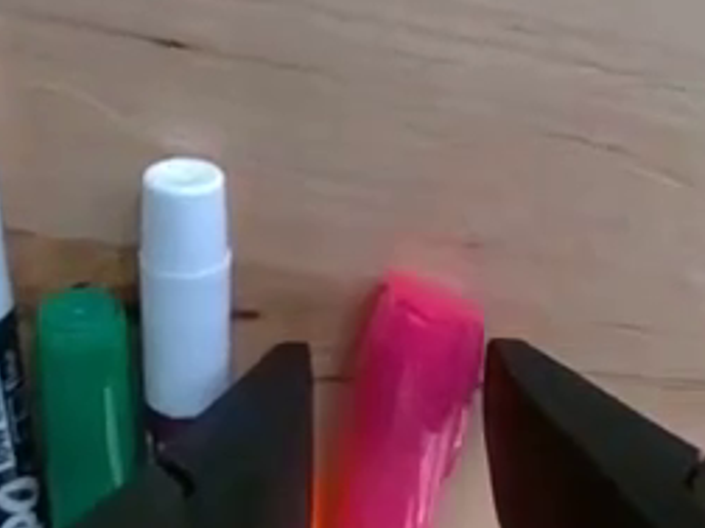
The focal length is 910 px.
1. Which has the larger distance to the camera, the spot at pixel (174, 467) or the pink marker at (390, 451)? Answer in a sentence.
I'd go with the pink marker at (390, 451).
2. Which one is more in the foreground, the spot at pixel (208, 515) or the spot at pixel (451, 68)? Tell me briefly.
Looks like the spot at pixel (208, 515).
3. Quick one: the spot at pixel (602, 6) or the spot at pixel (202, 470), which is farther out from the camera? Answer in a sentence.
The spot at pixel (602, 6), it's more distant.
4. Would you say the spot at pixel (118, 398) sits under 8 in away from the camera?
Yes
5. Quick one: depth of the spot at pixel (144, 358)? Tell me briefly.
Estimated at 4.1 in.
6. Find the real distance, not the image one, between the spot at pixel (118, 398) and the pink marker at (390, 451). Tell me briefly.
1.3 in
